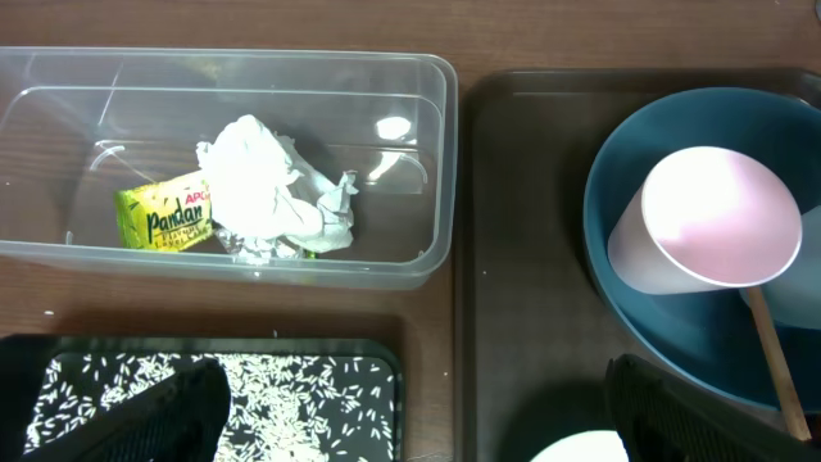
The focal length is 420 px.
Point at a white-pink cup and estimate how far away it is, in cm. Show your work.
Location: (706, 236)
Edges: (697, 148), (709, 290)
Apparent size = √((709 - 697)² + (290 - 148)²) = 143 px
Actual size ≈ 7.6 cm
Distance = focal length · actual size / apparent size = 420 · 7.6 / 143 = 22.3 cm
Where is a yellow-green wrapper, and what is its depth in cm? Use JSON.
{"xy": [163, 209], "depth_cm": 30.8}
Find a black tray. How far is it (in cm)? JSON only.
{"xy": [540, 334], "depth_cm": 28.0}
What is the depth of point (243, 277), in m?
0.306
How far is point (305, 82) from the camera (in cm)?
26.8
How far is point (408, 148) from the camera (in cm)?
32.8
